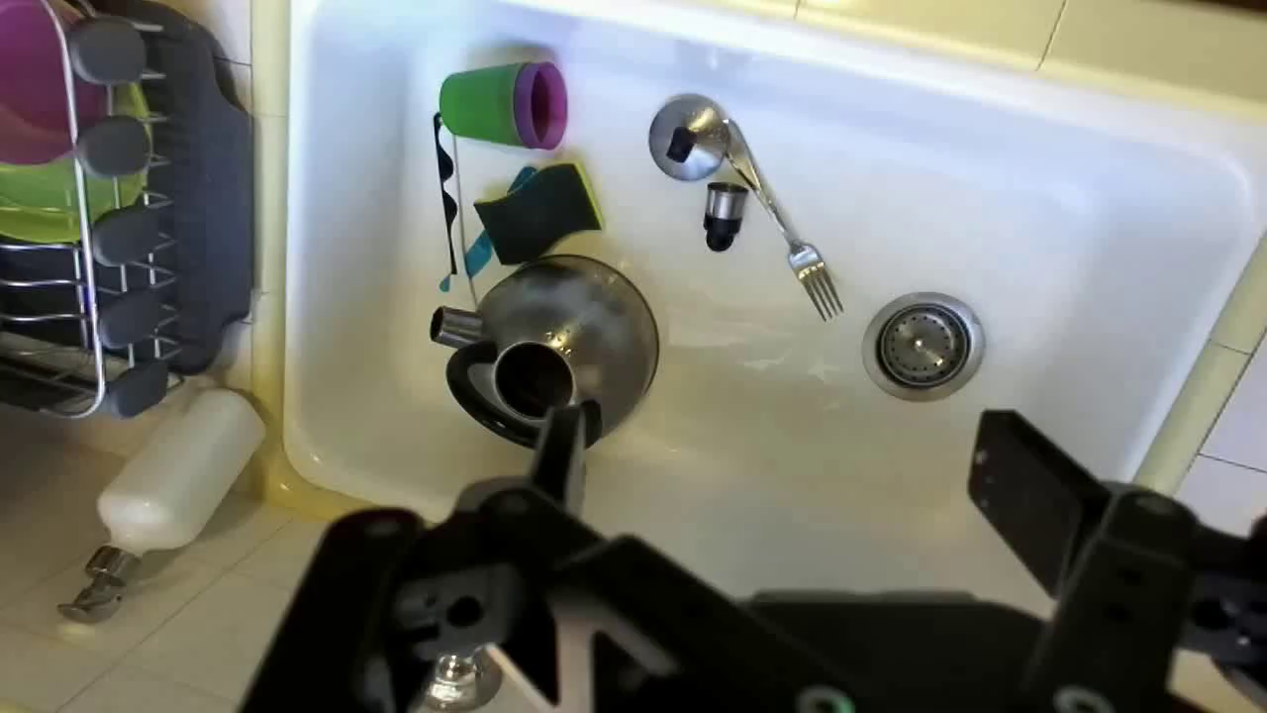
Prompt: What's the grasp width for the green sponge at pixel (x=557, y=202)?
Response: Close to 6.5 cm.

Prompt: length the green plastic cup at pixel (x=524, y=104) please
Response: My estimate is 11.7 cm.

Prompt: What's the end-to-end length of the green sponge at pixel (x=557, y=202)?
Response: Maybe 11.4 cm.

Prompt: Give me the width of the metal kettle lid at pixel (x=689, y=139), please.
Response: 7.5 cm, roughly.

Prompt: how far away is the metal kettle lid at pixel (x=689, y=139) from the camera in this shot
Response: Maybe 66.1 cm.

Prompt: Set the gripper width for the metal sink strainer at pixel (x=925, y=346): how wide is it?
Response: Roughly 11.1 cm.

